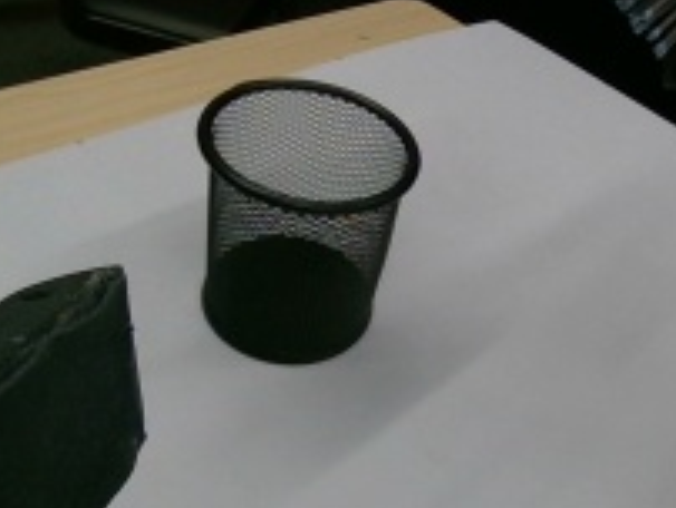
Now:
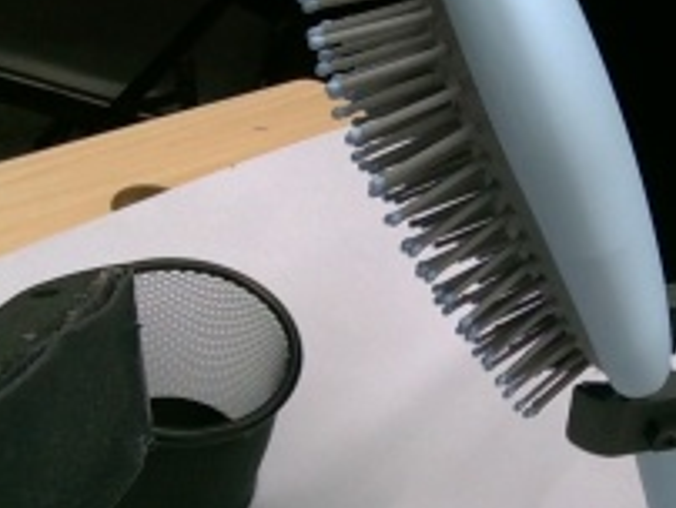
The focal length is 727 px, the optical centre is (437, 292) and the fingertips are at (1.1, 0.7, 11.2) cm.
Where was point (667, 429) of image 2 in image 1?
out of view
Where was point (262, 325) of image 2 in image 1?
[379, 131]
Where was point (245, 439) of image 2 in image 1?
[367, 221]
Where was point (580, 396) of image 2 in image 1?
out of view
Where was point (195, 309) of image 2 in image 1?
[315, 126]
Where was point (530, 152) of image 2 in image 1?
out of view
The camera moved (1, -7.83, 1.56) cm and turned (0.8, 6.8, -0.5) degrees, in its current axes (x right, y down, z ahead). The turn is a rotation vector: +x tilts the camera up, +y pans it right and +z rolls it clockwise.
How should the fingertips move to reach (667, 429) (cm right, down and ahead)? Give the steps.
In image 1: out of view, so can't triangulate
Estimated depth ≈ 17.2 cm
Right of the camera = (x - centre x) × depth / focal length = (667 - 437) × 17.2 / 727 = 5.4 cm
Down from the camera = (y - centre y) × depth / focal length = (429 - 292) × 17.2 / 727 = 3.2 cm
Offset = (right, down, depth) - fingertips = (5.4, 3.2, 17.2) - (1.1, 0.7, 11.2) = (4.3, 2.5, 6.0) cm
Would closing now pinch that exact spot? no
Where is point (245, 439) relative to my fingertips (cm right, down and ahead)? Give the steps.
In image 1: (367, 221)
Lens distortion: small
With the camera's turn undone = (367, 221) rotated by (-0.8, -6.8, 0.5) degrees = (279, 229)
Parallax in y = 229 - 439 = -210 px
Pixels from centre = 229 - 292 = -63 px
Depth = (focal length × move down - pixels from centre × move ahead) / parallax = (727 × (-7.83) - (-63) × 1.56) / (-210) = (-5692.41 - (-98.28)) / (-210) = -5594.13 / (-210) = 26.6 cm
Right of the camera = (x - centre x) × depth / focal length = (245 - 437) × 26.6 / 727 = -7.0 cm
Down from the camera = (y - centre y) × depth / focal length = (439 - 292) × 26.6 / 727 = 5.4 cm
Offset = (right, down, depth) - fingertips = (-7.0, 5.4, 26.6) - (1.1, 0.7, 11.2) = (-8.1, 4.7, 15.4) cm
Would closing now pinch that exact spot? no
